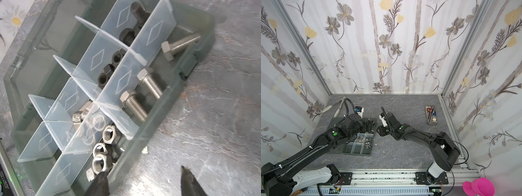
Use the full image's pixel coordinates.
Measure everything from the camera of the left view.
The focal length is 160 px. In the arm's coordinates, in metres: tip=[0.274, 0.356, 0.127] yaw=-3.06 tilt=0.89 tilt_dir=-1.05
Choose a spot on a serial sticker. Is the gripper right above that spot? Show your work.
Serial sticker: pixel (3, 180)
Where the gripper would land: (187, 162)
Error right in the picture ~ -0.363 m
Error up in the picture ~ -0.043 m
Picture right, in the arm's axes = (cos(yaw), sin(yaw)) = (cos(-3.06), sin(-3.06)) = (-0.997, -0.082)
Picture up, in the arm's axes = (-sin(yaw), cos(yaw)) = (0.082, -0.997)
Move = error right * picture right + error up * picture up = -0.363 * (-0.997, -0.082) + (-0.043) * (0.082, -0.997) = (0.358, 0.073) m
Target = tip + move = (0.274, 0.356) + (0.358, 0.073) = (0.632, 0.429) m
Length of the move = sqrt(0.358**2 + 0.073**2) = 0.365 m
Lined up (within 0.02 m)? 0.365 >= 0.02, so no
